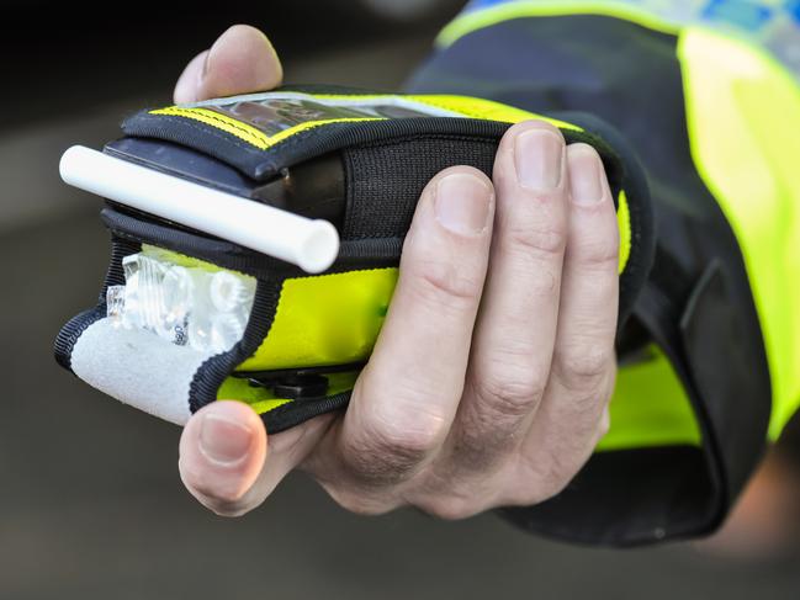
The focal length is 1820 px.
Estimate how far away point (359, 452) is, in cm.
54.4
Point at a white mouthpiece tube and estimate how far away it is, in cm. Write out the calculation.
Pixel: (205, 210)
Edge pixels: (62, 160), (338, 251)
Size in the image = √((338 − 62)² + (251 − 160)²) = 291 px
Actual size ≈ 7.4 cm
Distance from the camera = focal length × actual size ÷ size in the image = 1820 × 7.4 ÷ 291 = 46.3 cm
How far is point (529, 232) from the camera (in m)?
0.524
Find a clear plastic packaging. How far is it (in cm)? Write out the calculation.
Pixel: (181, 302)
Edge pixels: (109, 287), (249, 314)
Size in the image = √((249 − 109)² + (314 − 287)²) = 143 px
Actual size ≈ 4.0 cm
Distance from the camera = focal length × actual size ÷ size in the image = 1820 × 4.0 ÷ 143 = 50.9 cm
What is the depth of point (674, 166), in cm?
67.5
